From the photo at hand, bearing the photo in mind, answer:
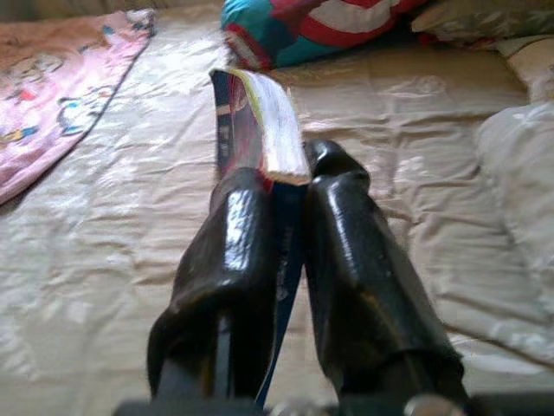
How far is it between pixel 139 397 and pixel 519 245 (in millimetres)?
490

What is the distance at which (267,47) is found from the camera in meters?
0.82

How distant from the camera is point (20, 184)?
67.2 centimetres

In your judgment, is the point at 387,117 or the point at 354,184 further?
the point at 387,117

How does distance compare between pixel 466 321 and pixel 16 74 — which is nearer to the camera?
pixel 466 321

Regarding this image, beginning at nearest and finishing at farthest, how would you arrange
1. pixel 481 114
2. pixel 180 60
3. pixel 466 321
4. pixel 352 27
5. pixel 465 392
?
pixel 465 392
pixel 466 321
pixel 481 114
pixel 352 27
pixel 180 60

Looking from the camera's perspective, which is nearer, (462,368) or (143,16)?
(462,368)

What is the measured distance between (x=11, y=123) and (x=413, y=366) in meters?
1.02

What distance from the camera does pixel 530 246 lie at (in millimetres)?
404

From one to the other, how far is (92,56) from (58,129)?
14.84 inches

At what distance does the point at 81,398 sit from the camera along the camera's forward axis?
0.40 metres

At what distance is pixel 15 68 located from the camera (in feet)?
3.44

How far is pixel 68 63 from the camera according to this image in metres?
1.03

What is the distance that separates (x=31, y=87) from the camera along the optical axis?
94.4 centimetres

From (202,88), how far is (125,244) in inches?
18.88

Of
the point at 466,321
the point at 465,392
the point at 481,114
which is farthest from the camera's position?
the point at 481,114

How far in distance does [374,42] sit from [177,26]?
27.30 inches

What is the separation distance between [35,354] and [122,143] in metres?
0.45

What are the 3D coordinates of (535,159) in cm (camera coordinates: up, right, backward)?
(5.9, 34.1, -44.3)

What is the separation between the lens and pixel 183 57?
1004mm

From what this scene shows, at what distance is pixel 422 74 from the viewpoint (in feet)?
2.50

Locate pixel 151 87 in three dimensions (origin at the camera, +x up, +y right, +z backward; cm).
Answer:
(31.1, -32.6, -90.7)

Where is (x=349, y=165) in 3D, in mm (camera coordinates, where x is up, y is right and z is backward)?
(9, 18, -82)
